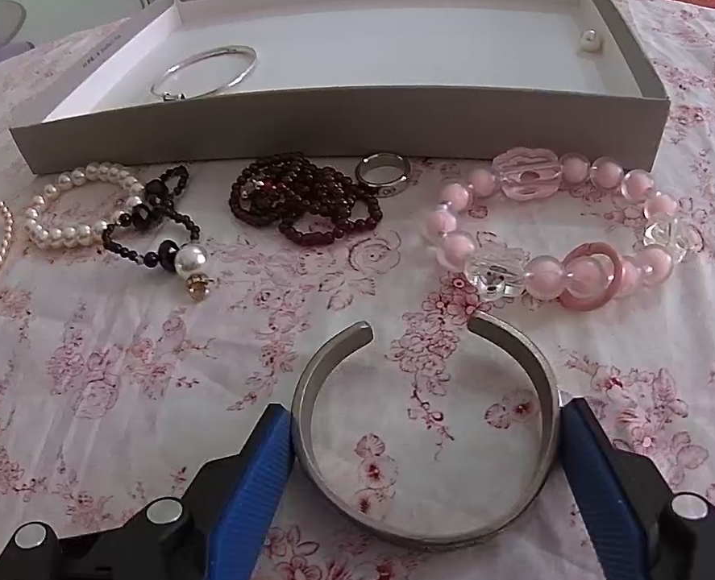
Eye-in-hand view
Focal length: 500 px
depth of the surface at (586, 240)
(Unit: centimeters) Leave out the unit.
15.8

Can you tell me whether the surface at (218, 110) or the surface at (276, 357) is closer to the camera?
surface at (276, 357)

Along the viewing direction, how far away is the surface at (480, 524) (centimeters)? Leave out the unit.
10.8

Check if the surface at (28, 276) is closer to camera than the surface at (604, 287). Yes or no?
No.

